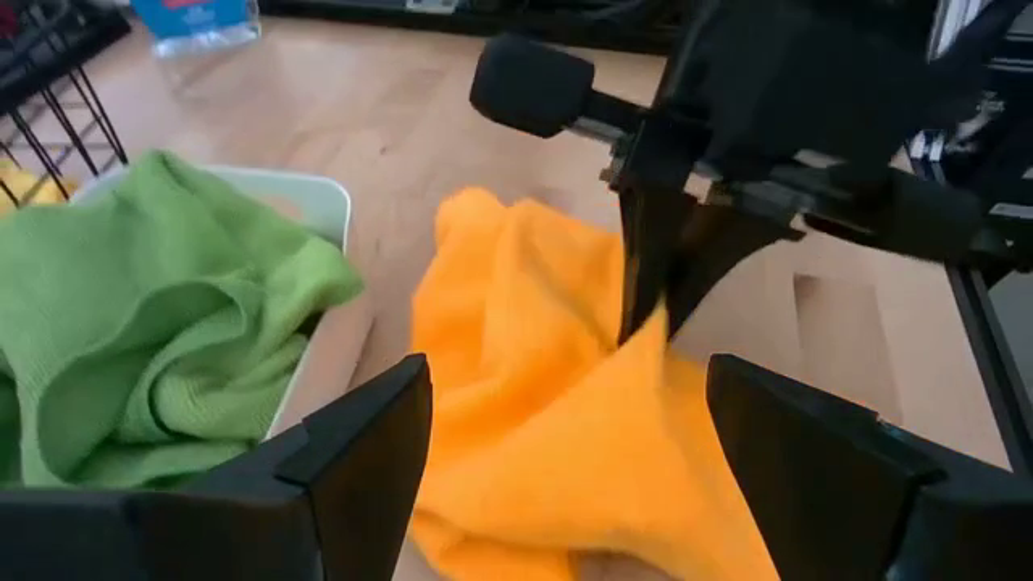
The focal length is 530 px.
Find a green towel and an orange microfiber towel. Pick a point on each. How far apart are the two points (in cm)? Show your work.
Green towel: pixel (167, 284), depth ≈ 20.6 cm
Orange microfiber towel: pixel (575, 465), depth ≈ 21.8 cm
Difference across the image ≈ 18.0 cm
Depth difference = 21.8 - 20.6 = 1.2 cm
Straight-line distance = sqrt(difference across the image^2 + depth difference^2) = sqrt(18.0^2 + 1.2^2) = 18.0 cm
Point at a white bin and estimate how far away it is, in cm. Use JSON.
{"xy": [317, 199], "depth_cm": 25.9}
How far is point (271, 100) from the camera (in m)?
0.453
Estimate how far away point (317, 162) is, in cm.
39.9
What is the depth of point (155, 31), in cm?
48.0
